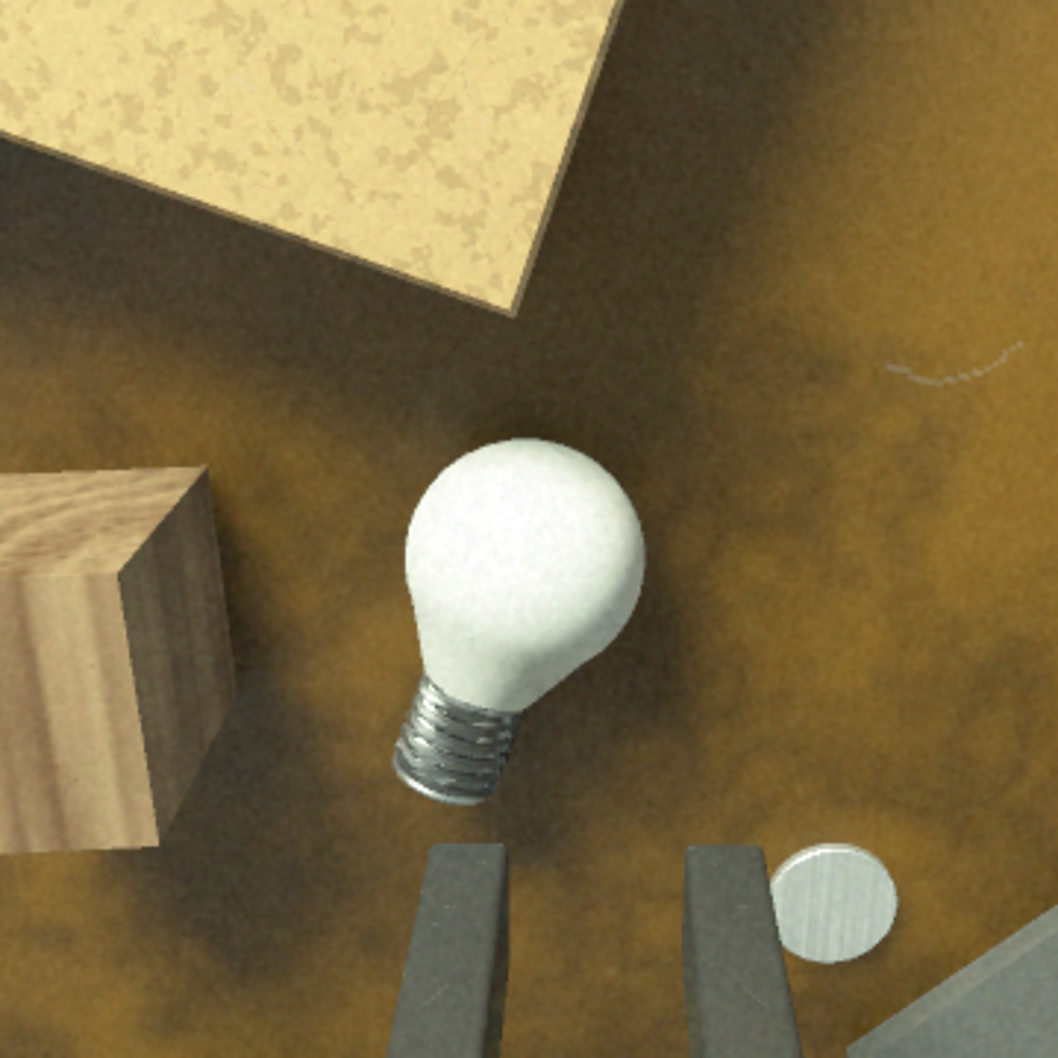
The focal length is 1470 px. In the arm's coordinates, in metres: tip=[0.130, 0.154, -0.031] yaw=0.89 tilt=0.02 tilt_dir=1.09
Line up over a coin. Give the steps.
Coin: at (833, 903)
Going straight down, the gripper lands at: (592, 748)
Error right in the picture ≈ 0.035 m
Error up in the picture ≈ -0.024 m
Picture right, in the arm's axes = (cos(yaw), sin(yaw)) = (cos(0.89), sin(0.89)) = (0.629, 0.777)
Picture up, in the arm's axes = (-sin(yaw), cos(yaw)) = (-0.777, 0.629)
Move = error right · picture right + error up · picture up = 0.035 · (0.629, 0.777) + (-0.024) · (-0.777, 0.629) = (0.041, 0.012) m
Target = tip + move = (0.130, 0.154) + (0.041, 0.012) = (0.171, 0.166) m
Length of the move = √(0.041² + 0.012²) = 0.043 m
Lined up already (within 0.02 m)? 0.043 ≥ 0.02, so no
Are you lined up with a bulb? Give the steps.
Bulb: at (506, 603)
Going straight down, the gripper lands at: (592, 748)
Error right in the picture ≈ -0.009 m
Error up in the picture ≈ 0.032 m
Picture right, in the arm's axes = (cos(yaw), sin(yaw)) = (cos(0.89), sin(0.89)) = (0.629, 0.777)
Picture up, in the arm's axes = (-sin(yaw), cos(yaw)) = (-0.777, 0.629)
Move = error right · picture right + error up · picture up = -0.009 · (0.629, 0.777) + 0.032 · (-0.777, 0.629) = (-0.031, 0.013) m
Target = tip + move = (0.130, 0.154) + (-0.031, 0.013) = (0.099, 0.167) m
Length of the move = √((-0.031)² + 0.013²) = 0.034 m
Lined up (within 0.02 m)? 0.034 ≥ 0.02, so no
